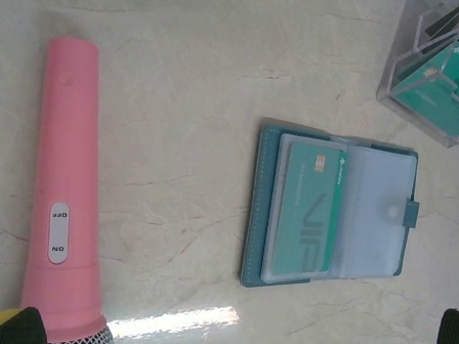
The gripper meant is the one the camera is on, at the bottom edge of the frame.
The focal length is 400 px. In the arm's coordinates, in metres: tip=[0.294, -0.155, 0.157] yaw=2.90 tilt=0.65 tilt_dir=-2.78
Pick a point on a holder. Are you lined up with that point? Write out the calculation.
Holder: at (253, 241)
Spot straight below the gripper: (98, 225)
Gap right in the image ≈ 0.091 m
Gap up in the image ≈ -0.020 m
Image right, in the arm's axes = (cos(yaw), sin(yaw)) = (cos(2.90), sin(2.90)) = (-0.971, 0.239)
Image up, in the arm's axes = (-sin(yaw), cos(yaw)) = (-0.239, -0.971)
Move = gap right × image right + gap up × image up = 0.091 × (-0.971, 0.239) + (-0.020) × (-0.239, -0.971) = (-0.084, 0.041) m
Target = tip + move = (0.294, -0.155) + (-0.084, 0.041) = (0.210, -0.114) m
Distance to move = √((-0.084)² + 0.041²) = 0.093 m
Lined up (within 0.02 m)? 0.093 ≥ 0.02, so no
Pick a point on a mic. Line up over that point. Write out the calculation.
Mic: at (71, 188)
Spot straight below the gripper: (98, 225)
Gap right in the image ≈ -0.017 m
Gap up in the image ≈ 0.024 m
Image right, in the arm's axes = (cos(yaw), sin(yaw)) = (cos(2.90), sin(2.90)) = (-0.971, 0.239)
Image up, in the arm's axes = (-sin(yaw), cos(yaw)) = (-0.239, -0.971)
Move = gap right × image right + gap up × image up = -0.017 × (-0.971, 0.239) + 0.024 × (-0.239, -0.971) = (0.011, -0.027) m
Target = tip + move = (0.294, -0.155) + (0.011, -0.027) = (0.305, -0.182) m
Distance to move = √(0.011² + (-0.027)²) = 0.029 m
Lined up before moving (within 0.02 m)? 0.029 ≥ 0.02, so no
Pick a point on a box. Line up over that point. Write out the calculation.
Box: at (406, 56)
Spot straight below the gripper: (98, 225)
Gap right in the image ≈ 0.223 m
Gap up in the image ≈ 0.103 m
Image right, in the arm's axes = (cos(yaw), sin(yaw)) = (cos(2.90), sin(2.90)) = (-0.971, 0.239)
Image up, in the arm's axes = (-sin(yaw), cos(yaw)) = (-0.239, -0.971)
Move = gap right × image right + gap up × image up = 0.223 × (-0.971, 0.239) + 0.103 × (-0.239, -0.971) = (-0.241, -0.047) m
Target = tip + move = (0.294, -0.155) + (-0.241, -0.047) = (0.053, -0.202) m
Distance to move = √((-0.241)² + (-0.047)²) = 0.246 m
Lined up before moving (within 0.02 m)? 0.246 ≥ 0.02, so no
